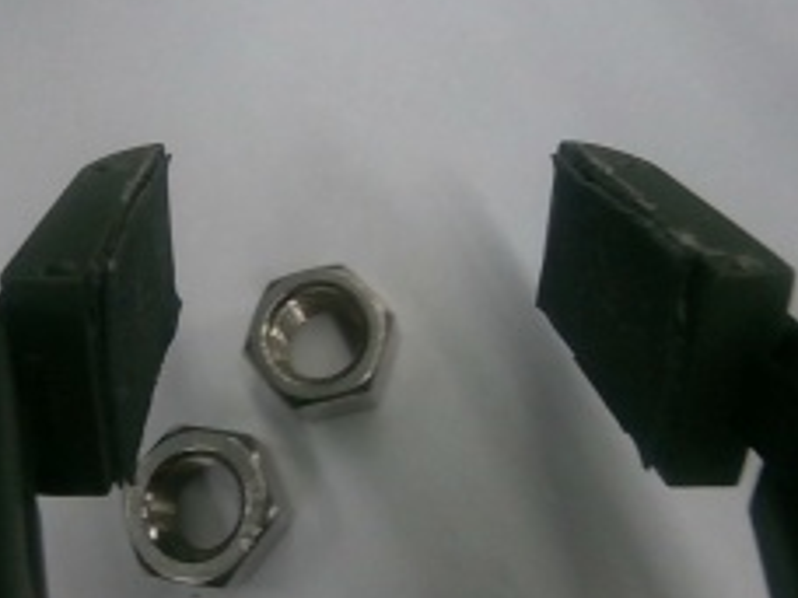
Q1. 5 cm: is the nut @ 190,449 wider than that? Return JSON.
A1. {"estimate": false}

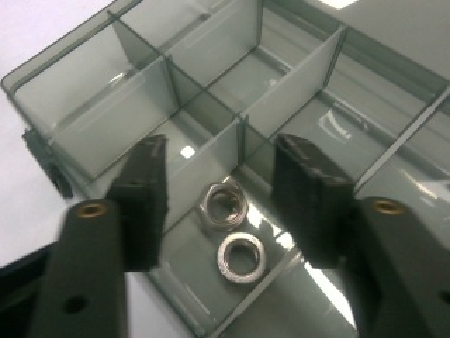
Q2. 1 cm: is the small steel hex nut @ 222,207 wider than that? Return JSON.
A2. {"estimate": true}

